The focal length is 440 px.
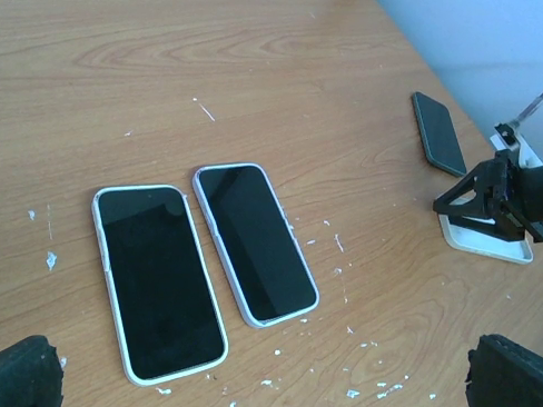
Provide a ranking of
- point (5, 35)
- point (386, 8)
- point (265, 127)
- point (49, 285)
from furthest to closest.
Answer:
point (386, 8) → point (265, 127) → point (5, 35) → point (49, 285)

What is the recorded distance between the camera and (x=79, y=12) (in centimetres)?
43.1

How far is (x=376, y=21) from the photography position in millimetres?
757

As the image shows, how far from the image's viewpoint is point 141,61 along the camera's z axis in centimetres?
43.9

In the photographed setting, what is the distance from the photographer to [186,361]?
0.302 metres

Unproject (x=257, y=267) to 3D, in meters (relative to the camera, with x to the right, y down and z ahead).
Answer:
(-0.012, 0.054, 0.370)

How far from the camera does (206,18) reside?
0.528 meters

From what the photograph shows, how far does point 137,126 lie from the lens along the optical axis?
0.396 m

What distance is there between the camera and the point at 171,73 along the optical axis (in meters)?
0.451

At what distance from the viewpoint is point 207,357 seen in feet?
1.022

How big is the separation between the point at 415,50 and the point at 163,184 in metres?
0.586

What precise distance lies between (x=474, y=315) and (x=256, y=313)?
0.282 m

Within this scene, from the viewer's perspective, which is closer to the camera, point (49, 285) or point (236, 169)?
point (49, 285)

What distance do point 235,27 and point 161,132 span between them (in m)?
0.219

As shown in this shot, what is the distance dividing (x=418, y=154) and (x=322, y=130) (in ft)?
0.538

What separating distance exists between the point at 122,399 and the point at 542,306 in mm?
528

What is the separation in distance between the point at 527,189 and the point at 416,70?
1.171 ft

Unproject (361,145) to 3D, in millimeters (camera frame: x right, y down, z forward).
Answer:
(112, -73, 550)

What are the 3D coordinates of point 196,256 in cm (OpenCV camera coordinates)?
(-6.0, 4.2, 34.6)

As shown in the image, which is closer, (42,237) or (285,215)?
(42,237)

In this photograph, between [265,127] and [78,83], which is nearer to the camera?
[78,83]

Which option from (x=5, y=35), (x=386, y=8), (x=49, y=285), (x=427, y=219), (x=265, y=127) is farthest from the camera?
(x=386, y=8)

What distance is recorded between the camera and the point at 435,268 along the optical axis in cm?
49.9
